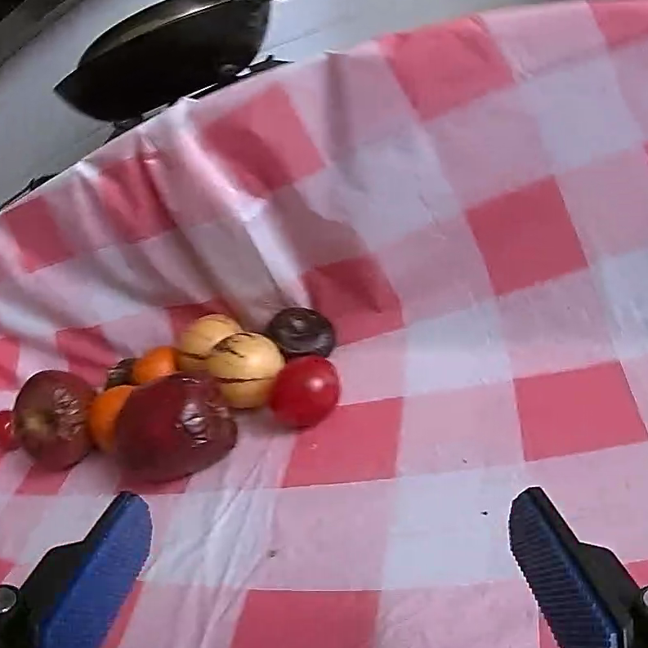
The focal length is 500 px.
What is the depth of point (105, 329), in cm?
36.1
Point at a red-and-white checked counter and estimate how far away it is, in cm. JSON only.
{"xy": [614, 328], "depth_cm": 22.9}
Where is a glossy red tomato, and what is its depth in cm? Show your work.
Position in the image: (302, 391)
Opposite edges: (279, 423), (331, 363)
Size in pixels = √((331 - 279)² + (423 - 363)²) = 79 px
Physical size ≈ 4.1 cm
Distance from the camera = focal length · physical size / size in pixels = 500 · 4.1 / 79 = 25.9 cm
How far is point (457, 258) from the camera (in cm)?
27.7
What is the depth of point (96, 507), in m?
0.267
